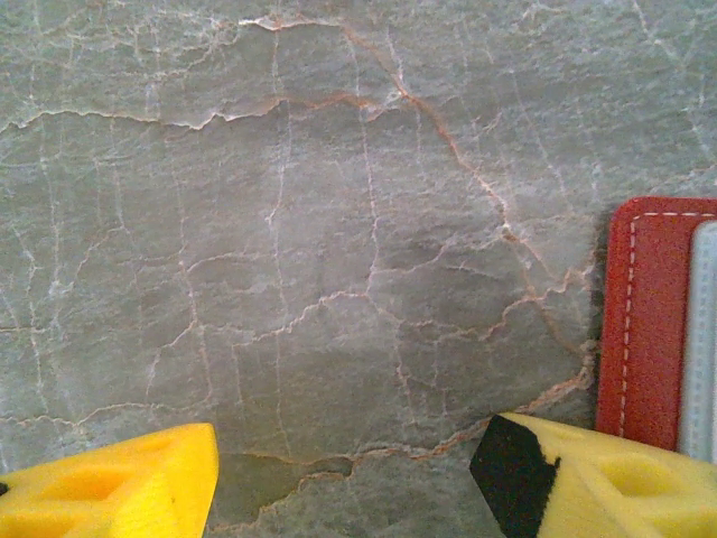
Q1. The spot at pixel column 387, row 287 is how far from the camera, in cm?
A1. 9.4

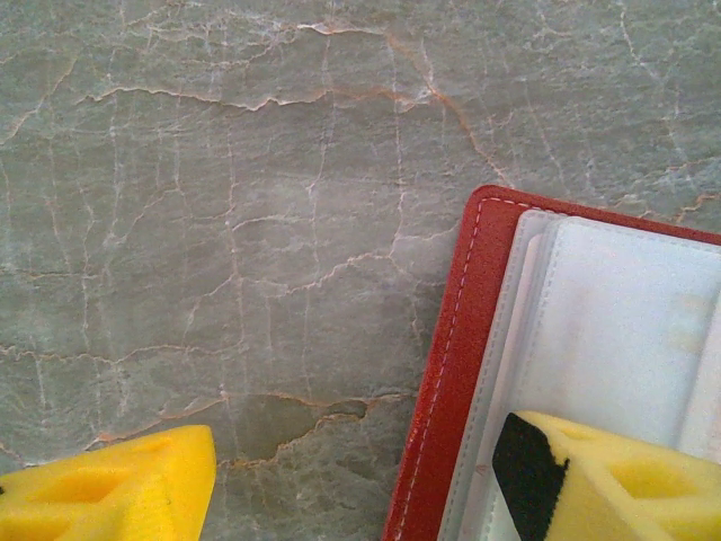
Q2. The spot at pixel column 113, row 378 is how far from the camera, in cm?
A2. 12.0

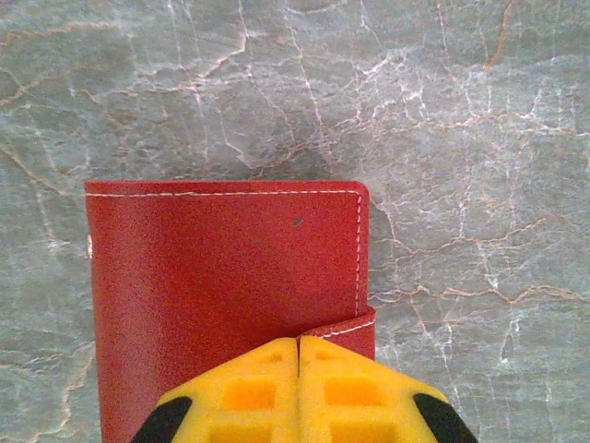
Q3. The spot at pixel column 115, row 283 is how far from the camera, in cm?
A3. 8.9

